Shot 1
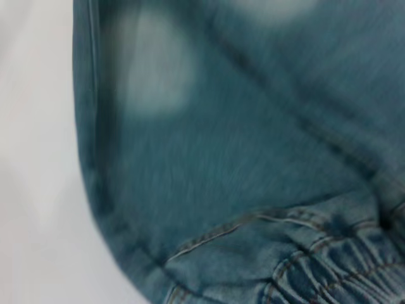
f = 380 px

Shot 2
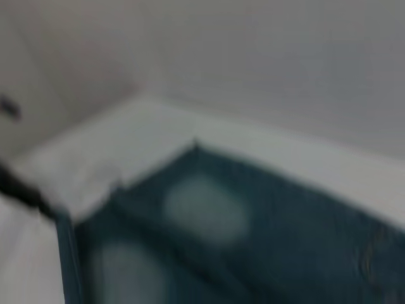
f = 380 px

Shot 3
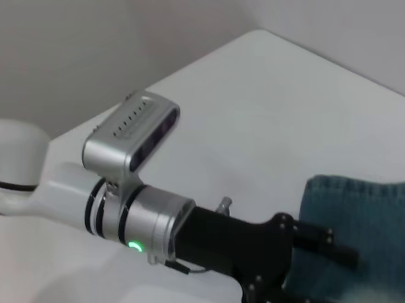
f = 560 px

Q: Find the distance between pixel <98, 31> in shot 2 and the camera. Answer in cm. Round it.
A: approximately 96 centimetres
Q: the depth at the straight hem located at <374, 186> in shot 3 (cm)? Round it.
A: approximately 61 centimetres
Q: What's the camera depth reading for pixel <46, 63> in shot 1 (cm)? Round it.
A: approximately 47 centimetres
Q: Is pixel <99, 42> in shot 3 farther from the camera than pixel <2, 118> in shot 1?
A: yes
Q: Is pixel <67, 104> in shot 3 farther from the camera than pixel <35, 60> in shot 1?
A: yes
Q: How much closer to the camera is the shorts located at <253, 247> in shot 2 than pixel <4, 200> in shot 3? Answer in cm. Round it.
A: 9 centimetres
